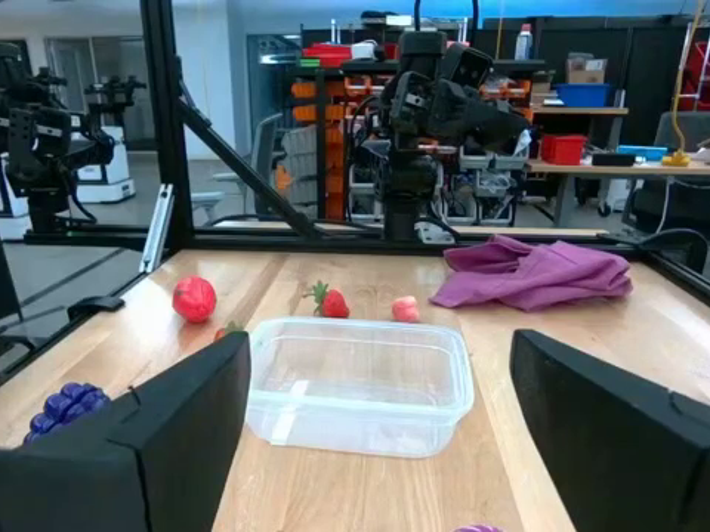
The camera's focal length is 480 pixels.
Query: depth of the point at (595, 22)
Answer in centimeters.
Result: 383.1 cm
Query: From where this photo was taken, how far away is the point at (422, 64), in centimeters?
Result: 62.7 cm
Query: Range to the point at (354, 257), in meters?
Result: 0.751 m
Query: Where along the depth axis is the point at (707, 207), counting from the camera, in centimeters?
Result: 243.0 cm
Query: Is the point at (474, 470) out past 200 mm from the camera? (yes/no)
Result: Yes
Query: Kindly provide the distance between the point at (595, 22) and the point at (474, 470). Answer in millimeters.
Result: 4438 mm
